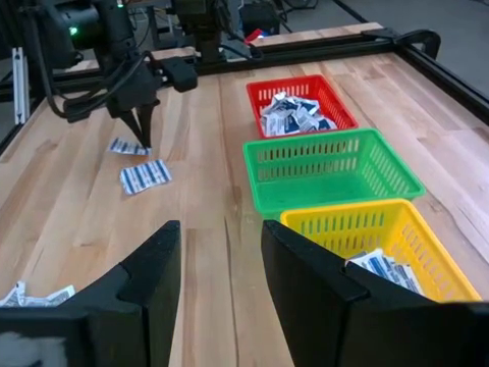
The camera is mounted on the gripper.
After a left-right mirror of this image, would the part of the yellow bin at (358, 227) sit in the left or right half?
left
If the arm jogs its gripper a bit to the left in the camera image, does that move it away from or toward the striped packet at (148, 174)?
toward
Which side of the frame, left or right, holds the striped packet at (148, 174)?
left
